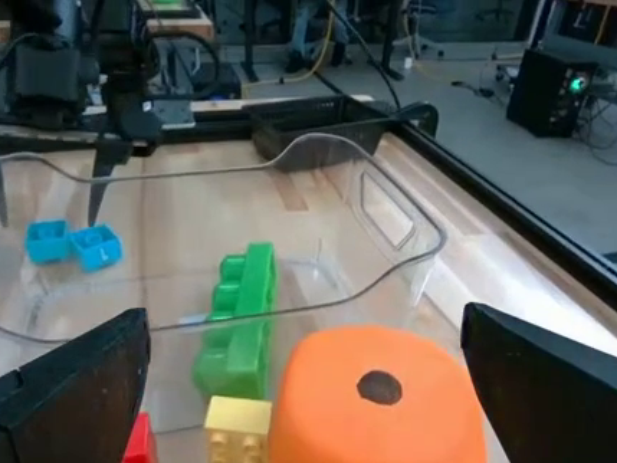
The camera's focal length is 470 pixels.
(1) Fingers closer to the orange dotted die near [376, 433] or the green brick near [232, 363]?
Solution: The orange dotted die
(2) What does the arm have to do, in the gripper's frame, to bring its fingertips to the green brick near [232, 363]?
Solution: Left by 3.2 cm; down by 8.8 cm; forward by 12.0 cm
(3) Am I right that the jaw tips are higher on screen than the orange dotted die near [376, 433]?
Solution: Yes
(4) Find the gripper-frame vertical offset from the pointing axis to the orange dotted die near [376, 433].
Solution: Down by 6.5 cm
